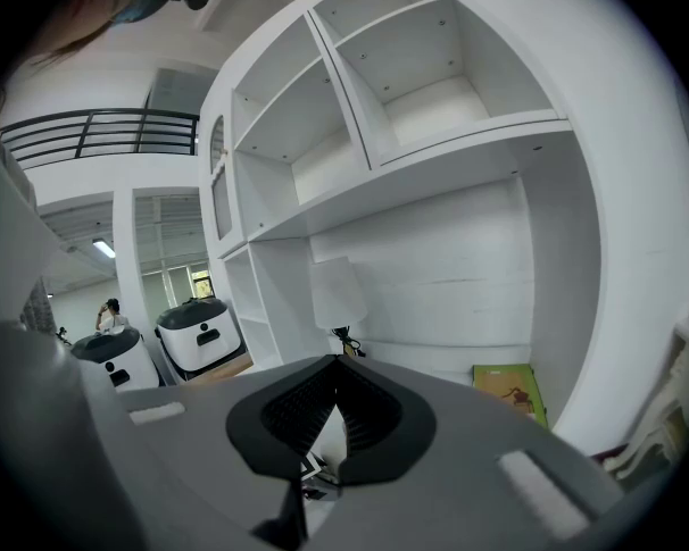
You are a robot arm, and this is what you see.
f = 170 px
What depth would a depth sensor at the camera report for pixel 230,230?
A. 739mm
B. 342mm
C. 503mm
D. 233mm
C
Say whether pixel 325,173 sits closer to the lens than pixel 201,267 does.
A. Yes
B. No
A
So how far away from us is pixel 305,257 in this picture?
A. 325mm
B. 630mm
B
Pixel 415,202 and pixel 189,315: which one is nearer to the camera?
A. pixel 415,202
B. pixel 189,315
A
